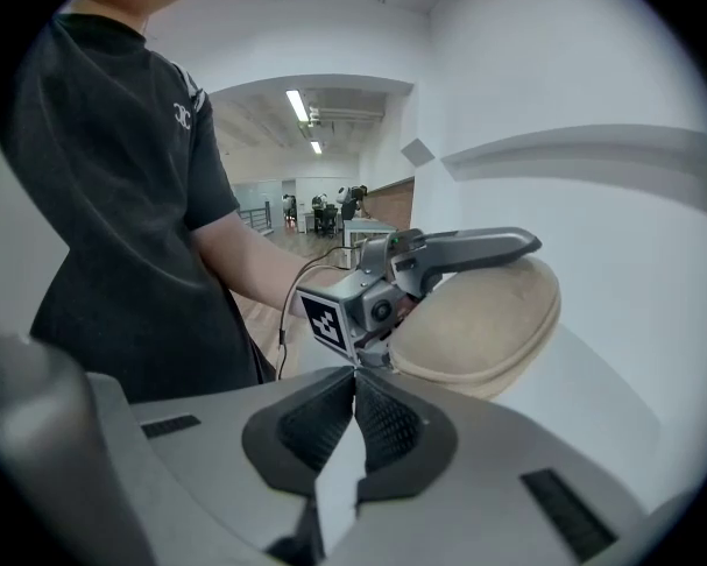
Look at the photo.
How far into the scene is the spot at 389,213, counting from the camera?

The spot at 389,213 appears at a camera distance of 3.06 m.

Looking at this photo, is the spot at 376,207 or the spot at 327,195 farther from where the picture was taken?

Comparing the spot at 376,207 with the spot at 327,195, the object at greater depth is the spot at 327,195.

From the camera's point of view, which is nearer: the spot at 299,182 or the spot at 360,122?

Out of the spot at 299,182 and the spot at 360,122, closest to the camera is the spot at 360,122.

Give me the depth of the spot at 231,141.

The spot at 231,141 is at a depth of 3.81 m.

